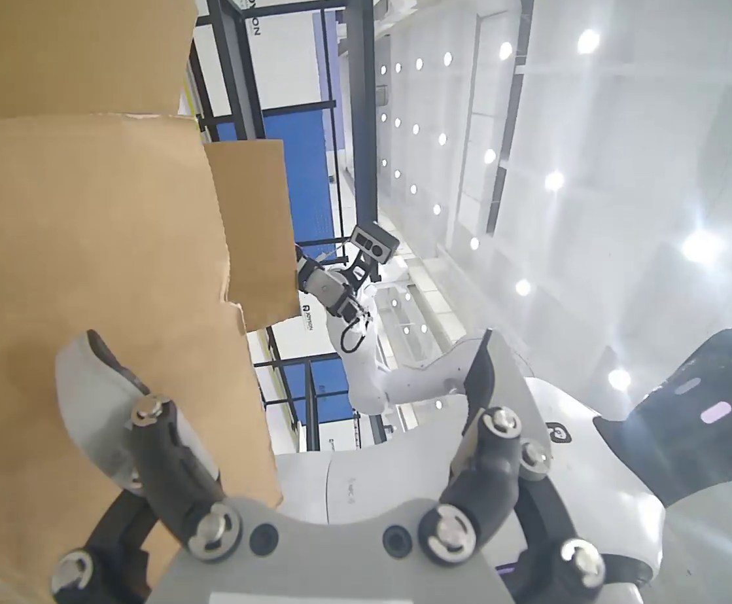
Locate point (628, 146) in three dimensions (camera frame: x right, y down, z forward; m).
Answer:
(3.321, -1.958, 4.138)

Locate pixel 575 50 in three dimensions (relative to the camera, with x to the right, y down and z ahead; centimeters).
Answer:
(291.9, -348.2, 447.8)

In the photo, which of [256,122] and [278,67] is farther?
[278,67]

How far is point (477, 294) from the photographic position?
636.6 centimetres

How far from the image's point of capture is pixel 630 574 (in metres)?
0.337

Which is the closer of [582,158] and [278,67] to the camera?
[278,67]

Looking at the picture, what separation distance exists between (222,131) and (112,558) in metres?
3.125

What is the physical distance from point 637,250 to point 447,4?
5864mm

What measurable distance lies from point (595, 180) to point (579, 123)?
34.03 inches

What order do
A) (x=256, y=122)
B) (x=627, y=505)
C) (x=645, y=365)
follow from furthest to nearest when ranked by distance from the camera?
(x=645, y=365) → (x=256, y=122) → (x=627, y=505)

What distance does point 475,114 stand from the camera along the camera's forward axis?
20.558ft

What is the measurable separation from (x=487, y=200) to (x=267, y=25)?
509.2 cm

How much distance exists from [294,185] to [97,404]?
304.8 cm

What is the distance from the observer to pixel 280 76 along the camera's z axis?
93.96 inches

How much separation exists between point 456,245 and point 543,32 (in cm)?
371.7

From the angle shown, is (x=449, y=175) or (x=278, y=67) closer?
(x=278, y=67)

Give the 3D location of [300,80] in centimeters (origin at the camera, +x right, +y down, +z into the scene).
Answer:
(-50.7, -172.8, 243.4)

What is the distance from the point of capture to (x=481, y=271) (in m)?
6.525

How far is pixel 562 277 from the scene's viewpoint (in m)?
5.211

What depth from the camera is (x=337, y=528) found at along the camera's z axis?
0.058 m

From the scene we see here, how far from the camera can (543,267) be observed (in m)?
5.476

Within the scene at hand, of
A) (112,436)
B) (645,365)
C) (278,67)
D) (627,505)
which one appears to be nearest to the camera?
(112,436)

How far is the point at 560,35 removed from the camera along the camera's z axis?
4613 millimetres
